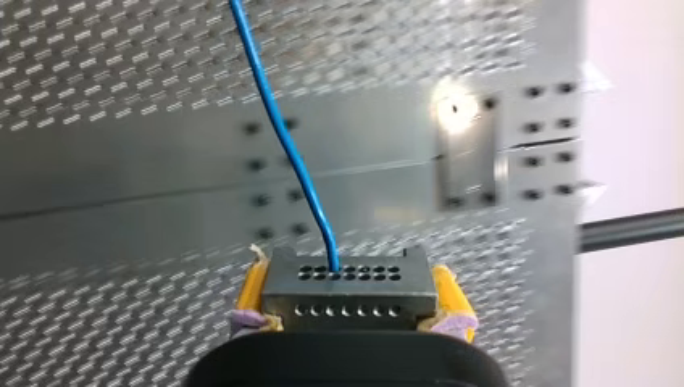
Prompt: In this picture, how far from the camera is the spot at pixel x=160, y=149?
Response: around 0.40 m

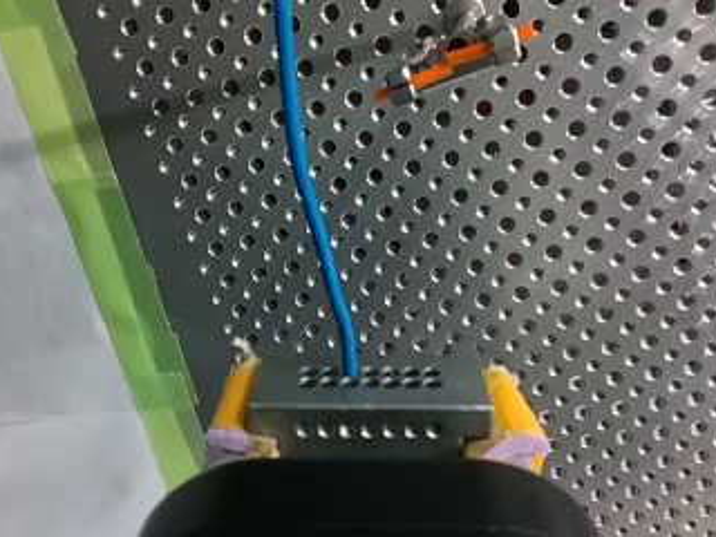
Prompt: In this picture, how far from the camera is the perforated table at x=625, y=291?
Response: around 0.35 m

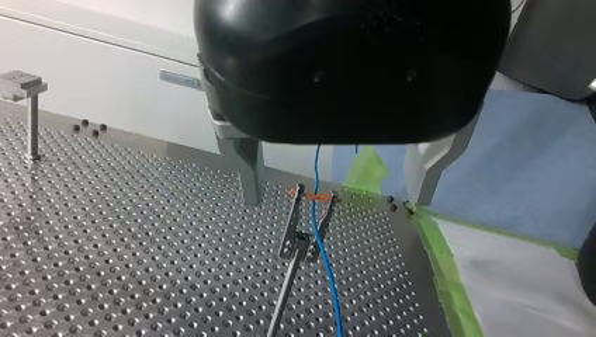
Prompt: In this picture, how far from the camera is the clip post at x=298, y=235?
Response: around 0.34 m

